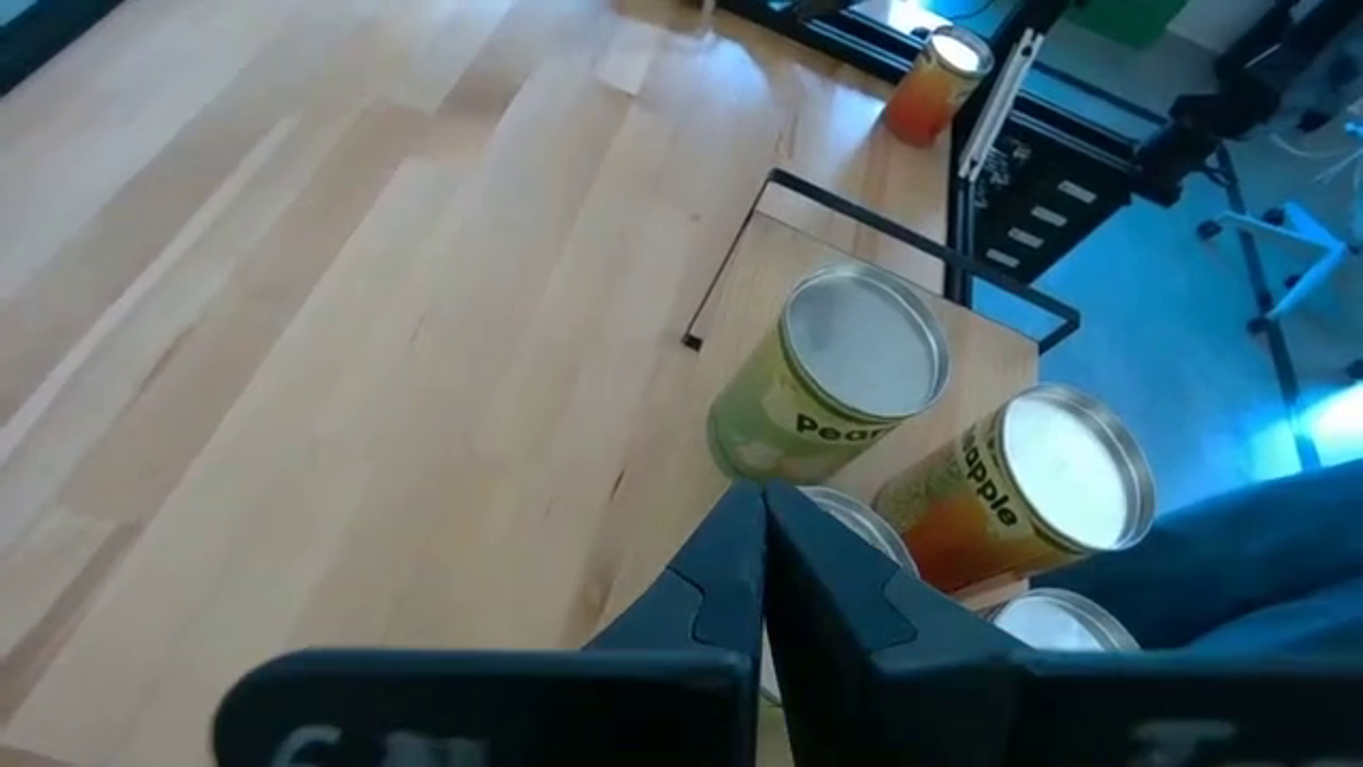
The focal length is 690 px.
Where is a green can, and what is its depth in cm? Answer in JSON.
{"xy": [844, 371], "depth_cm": 25.2}
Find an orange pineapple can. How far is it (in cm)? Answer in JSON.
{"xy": [1029, 497], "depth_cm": 24.4}
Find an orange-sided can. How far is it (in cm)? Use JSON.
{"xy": [953, 62], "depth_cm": 64.7}
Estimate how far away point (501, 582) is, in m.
0.415
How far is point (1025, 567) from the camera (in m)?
0.267
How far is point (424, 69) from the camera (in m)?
0.587
